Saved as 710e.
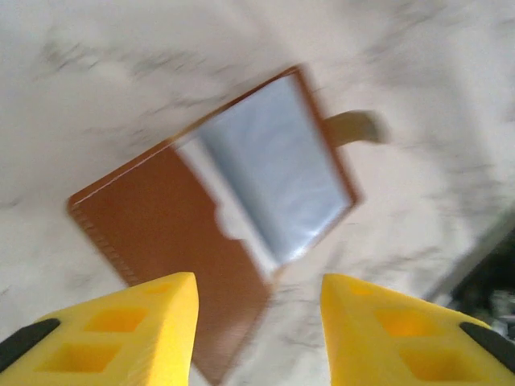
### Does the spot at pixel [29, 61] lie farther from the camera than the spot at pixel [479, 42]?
No.

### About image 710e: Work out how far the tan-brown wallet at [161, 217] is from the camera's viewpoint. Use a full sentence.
Relative to the camera, the tan-brown wallet at [161, 217] sits at a depth of 15.4cm.

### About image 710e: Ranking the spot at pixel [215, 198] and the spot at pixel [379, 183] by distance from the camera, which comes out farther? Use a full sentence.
As for the spot at pixel [215, 198] and the spot at pixel [379, 183], the farther away is the spot at pixel [379, 183].

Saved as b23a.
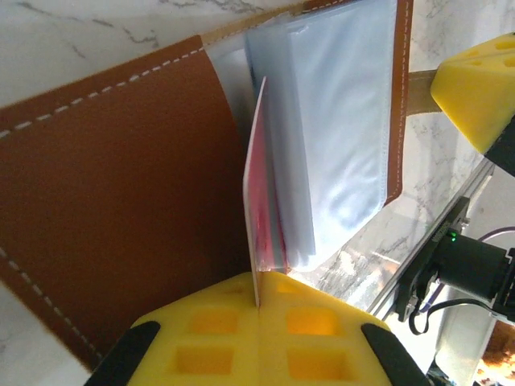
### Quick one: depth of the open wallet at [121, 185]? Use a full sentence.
The picture puts the open wallet at [121, 185] at a depth of 7.4cm.

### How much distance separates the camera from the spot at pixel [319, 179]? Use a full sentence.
In camera coordinates, the spot at pixel [319, 179] has a depth of 11.5cm.

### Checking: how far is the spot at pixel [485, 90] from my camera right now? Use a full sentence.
From where the picture was taken, the spot at pixel [485, 90] is about 12.2cm away.

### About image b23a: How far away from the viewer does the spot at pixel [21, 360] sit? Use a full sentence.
Judging by eye, the spot at pixel [21, 360] is 7.2cm from the camera.

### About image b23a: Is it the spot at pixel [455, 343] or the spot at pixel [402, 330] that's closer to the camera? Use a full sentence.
Depth-wise, of the spot at pixel [455, 343] and the spot at pixel [402, 330], the nearer is the spot at pixel [402, 330].

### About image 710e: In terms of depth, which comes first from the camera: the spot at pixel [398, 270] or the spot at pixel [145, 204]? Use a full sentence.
Out of the spot at pixel [398, 270] and the spot at pixel [145, 204], closest to the camera is the spot at pixel [145, 204].

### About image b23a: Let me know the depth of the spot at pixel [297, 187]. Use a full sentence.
The estimated depth of the spot at pixel [297, 187] from the camera is 11.0cm.

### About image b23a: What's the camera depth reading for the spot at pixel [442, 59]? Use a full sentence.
The estimated depth of the spot at pixel [442, 59] from the camera is 21.5cm.

